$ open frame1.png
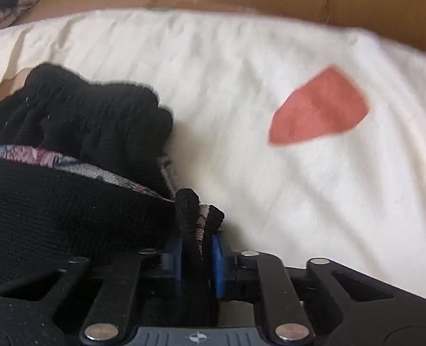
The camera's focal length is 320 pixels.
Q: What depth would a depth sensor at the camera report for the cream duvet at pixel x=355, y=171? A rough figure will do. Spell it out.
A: Eighteen centimetres.
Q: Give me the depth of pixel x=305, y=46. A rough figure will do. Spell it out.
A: Twenty-four centimetres.
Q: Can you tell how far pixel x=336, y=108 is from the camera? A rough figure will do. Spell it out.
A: Twenty-one centimetres.
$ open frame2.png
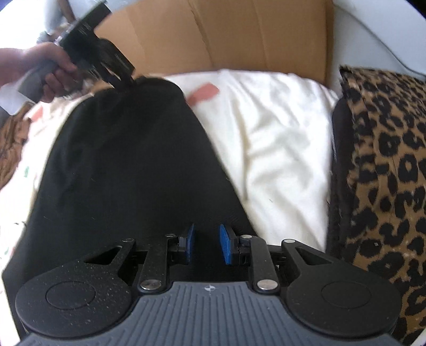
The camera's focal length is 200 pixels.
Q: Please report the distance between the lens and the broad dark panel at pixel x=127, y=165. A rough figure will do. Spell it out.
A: Twenty-three centimetres.
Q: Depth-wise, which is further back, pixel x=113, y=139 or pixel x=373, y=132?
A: Pixel x=113, y=139.
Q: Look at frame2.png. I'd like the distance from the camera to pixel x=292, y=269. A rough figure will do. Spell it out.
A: Seven centimetres.
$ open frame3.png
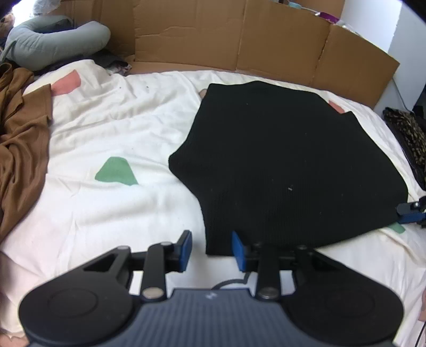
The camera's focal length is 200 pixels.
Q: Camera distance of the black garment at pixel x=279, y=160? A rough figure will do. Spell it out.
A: Nineteen centimetres.
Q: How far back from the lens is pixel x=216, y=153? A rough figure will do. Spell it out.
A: Nineteen centimetres.
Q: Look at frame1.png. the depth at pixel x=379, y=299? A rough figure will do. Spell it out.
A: Seven centimetres.
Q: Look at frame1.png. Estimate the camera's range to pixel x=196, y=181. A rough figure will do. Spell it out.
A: Twenty centimetres.
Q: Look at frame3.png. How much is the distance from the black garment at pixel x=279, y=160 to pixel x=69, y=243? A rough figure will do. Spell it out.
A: Twenty-two centimetres.
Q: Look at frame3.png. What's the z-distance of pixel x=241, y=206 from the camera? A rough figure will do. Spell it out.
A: Sixteen centimetres.
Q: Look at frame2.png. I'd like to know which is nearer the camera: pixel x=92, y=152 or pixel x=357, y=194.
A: Pixel x=357, y=194.
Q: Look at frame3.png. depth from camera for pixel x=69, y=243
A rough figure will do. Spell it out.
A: Fourteen centimetres.
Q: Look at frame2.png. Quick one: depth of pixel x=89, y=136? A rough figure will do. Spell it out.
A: Twenty-seven centimetres.
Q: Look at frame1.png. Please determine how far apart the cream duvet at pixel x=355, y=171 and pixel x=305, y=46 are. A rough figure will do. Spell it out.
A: Twelve centimetres.
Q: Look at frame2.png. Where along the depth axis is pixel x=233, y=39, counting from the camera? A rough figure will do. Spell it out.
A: Twenty-nine centimetres.
